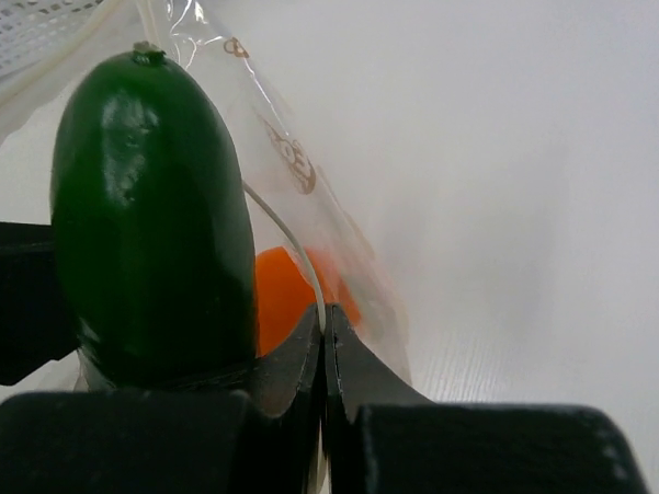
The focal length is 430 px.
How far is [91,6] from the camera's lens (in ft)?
1.217

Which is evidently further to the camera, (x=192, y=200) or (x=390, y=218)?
(x=390, y=218)

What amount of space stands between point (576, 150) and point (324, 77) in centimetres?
21.8

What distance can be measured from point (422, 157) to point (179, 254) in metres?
0.291

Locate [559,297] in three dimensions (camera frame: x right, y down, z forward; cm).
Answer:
(17.0, 3.7, 31.4)

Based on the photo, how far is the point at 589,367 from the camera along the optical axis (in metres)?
0.300

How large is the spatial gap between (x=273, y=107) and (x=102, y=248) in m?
0.312

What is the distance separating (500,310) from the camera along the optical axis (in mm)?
316

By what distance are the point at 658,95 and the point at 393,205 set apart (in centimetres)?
23.4

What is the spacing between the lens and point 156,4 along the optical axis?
39.7 centimetres

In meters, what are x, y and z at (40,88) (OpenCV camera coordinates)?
(-0.274, -0.151, 0.407)

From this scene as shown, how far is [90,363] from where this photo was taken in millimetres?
106

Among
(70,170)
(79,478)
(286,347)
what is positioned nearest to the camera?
(79,478)

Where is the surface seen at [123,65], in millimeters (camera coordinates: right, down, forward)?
(-38, -34, 80)

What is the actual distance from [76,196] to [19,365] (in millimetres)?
76

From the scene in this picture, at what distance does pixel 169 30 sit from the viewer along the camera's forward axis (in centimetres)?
40.0

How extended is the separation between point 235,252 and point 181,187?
2.5 centimetres

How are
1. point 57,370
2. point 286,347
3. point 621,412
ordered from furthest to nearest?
point 57,370, point 621,412, point 286,347

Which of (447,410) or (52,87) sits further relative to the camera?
(52,87)

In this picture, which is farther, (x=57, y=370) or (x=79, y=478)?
(x=57, y=370)

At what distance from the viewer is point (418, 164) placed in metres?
0.351

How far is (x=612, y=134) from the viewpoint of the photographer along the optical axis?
34.1 centimetres

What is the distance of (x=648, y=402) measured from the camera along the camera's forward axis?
291mm
